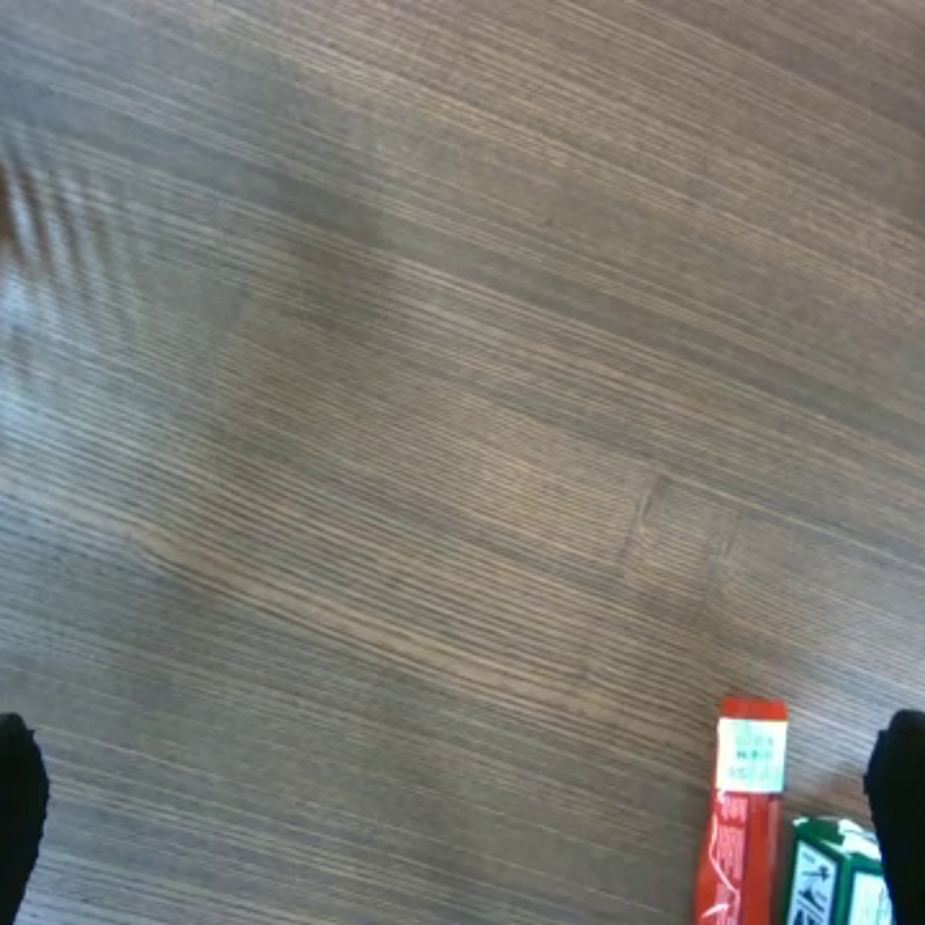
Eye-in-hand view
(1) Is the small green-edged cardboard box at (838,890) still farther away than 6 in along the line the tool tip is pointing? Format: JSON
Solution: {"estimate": false}
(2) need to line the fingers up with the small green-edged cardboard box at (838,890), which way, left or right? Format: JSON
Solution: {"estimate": "right"}
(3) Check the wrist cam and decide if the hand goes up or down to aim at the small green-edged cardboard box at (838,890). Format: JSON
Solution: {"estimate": "down"}
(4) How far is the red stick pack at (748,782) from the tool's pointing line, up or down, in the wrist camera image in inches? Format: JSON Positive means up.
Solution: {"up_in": -6.5}
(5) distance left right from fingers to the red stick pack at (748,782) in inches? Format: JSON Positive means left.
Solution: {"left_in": -4.1}
